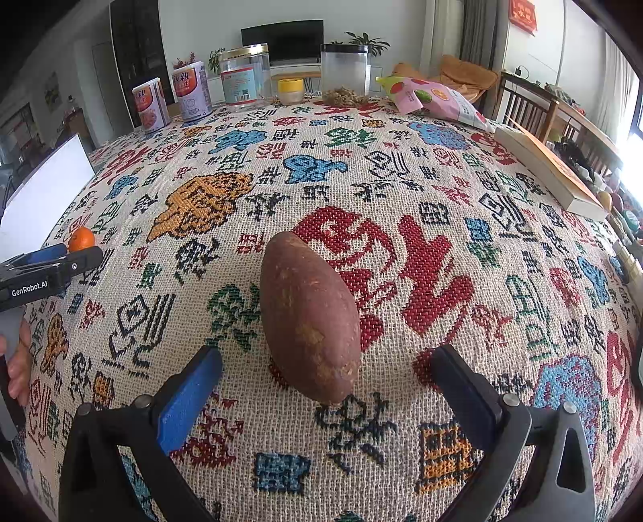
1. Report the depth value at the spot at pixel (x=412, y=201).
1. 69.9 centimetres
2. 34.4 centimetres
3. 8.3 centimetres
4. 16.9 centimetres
4.
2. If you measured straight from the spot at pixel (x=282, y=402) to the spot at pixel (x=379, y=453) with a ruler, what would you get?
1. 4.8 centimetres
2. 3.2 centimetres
1.
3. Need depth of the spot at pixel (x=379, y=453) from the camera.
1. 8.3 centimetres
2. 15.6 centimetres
1.
